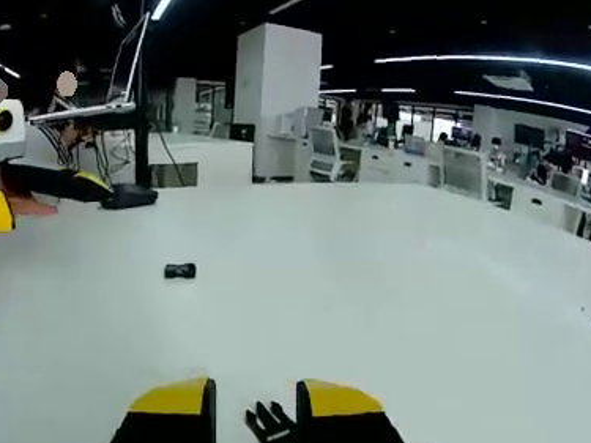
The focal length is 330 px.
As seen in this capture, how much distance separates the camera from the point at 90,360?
0.164 metres

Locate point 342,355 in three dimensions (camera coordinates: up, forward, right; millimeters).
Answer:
(-88, 208, 33)

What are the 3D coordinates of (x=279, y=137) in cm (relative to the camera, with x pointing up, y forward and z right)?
(121.5, 474.1, -21.5)

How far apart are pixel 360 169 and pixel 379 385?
3168 millimetres

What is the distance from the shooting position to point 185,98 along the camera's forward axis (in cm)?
530.8

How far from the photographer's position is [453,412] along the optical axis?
6.14 inches

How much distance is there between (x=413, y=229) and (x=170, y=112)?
18.261 feet

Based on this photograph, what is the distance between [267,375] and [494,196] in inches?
100.78

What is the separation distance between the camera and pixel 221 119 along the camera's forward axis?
5.575 meters

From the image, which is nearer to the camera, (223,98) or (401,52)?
(401,52)

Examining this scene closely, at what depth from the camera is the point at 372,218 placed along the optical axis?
0.585 metres

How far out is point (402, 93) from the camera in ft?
17.107

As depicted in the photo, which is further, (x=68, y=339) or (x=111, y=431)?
(x=68, y=339)

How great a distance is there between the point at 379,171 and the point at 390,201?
7.805 ft

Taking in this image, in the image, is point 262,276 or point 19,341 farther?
point 262,276

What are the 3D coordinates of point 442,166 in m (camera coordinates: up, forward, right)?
(0.453, 2.502, 1.196)

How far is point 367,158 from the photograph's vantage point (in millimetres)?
3165

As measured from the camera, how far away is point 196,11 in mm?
4230

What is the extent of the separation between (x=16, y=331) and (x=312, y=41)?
5547 millimetres

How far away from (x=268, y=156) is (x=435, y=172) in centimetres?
285.9

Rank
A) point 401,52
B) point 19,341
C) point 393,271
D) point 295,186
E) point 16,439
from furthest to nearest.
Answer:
point 401,52 → point 295,186 → point 393,271 → point 19,341 → point 16,439

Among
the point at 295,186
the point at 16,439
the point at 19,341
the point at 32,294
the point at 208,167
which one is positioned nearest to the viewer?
the point at 16,439

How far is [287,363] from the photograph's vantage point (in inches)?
7.68
